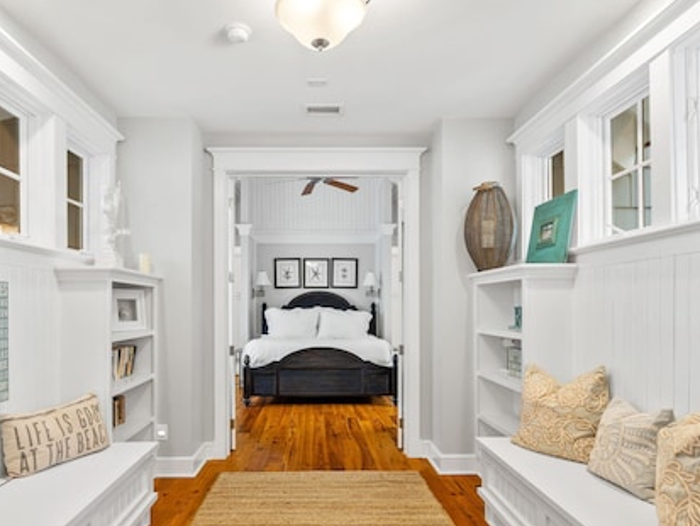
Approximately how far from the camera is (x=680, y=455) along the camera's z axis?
5.21 ft

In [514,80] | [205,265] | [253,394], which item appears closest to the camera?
[514,80]

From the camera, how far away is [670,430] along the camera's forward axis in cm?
173

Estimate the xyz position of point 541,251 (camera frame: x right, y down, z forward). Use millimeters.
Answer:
(1083, -56, 3098)

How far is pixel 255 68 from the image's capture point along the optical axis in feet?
9.52

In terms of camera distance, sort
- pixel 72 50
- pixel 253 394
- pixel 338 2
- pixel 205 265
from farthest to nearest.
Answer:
1. pixel 253 394
2. pixel 205 265
3. pixel 72 50
4. pixel 338 2

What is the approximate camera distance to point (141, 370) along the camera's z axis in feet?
10.7

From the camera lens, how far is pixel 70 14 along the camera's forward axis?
2.36 m

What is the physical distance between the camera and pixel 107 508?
2135 millimetres

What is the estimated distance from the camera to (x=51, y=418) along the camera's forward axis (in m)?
2.31

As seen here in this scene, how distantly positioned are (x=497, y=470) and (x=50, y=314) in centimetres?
238

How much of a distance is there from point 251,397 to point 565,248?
14.6ft

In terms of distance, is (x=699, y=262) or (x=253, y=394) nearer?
(x=699, y=262)

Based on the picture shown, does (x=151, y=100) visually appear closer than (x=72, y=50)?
No

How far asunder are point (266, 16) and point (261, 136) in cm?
157

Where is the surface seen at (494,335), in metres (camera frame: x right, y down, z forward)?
(0.88, 0.45, 3.28)

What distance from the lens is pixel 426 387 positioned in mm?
3894

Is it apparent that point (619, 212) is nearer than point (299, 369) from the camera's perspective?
Yes

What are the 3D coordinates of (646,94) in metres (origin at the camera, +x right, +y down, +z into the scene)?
(1.35, -0.76, 2.56)

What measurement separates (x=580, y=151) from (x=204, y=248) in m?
2.50

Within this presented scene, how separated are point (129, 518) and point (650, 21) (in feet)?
10.2

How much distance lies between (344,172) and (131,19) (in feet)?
6.11

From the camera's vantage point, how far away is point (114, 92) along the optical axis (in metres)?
3.19
